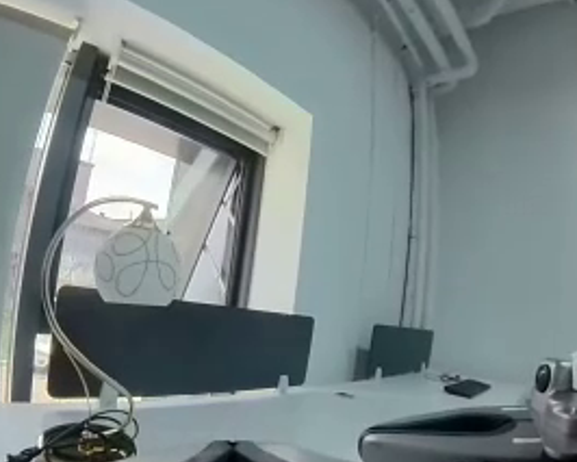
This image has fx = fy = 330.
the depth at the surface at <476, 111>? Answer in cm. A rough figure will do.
Estimated at 213 cm.

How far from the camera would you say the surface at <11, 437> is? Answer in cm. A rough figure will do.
I'd say 31 cm.

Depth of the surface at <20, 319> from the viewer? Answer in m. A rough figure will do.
It's 0.64 m away.

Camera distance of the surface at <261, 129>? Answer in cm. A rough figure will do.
Approximately 129 cm.

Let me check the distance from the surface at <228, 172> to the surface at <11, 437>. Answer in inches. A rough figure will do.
Estimated: 48 in.

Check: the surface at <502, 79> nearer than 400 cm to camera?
Yes

